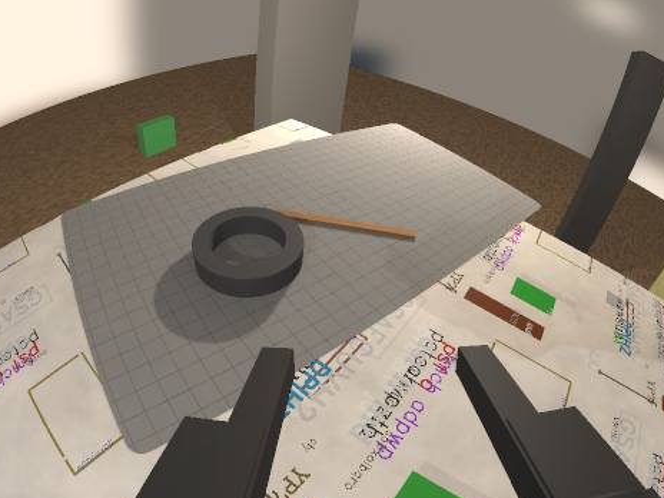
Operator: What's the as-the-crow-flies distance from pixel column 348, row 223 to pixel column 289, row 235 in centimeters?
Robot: Approximately 8.7 centimeters.
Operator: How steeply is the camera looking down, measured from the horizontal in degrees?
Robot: Approximately 40 degrees.
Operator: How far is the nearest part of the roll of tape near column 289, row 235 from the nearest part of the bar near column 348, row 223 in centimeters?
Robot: Approximately 2.0 centimeters.
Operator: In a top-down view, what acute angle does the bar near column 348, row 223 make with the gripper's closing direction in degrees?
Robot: Approximately 5 degrees.
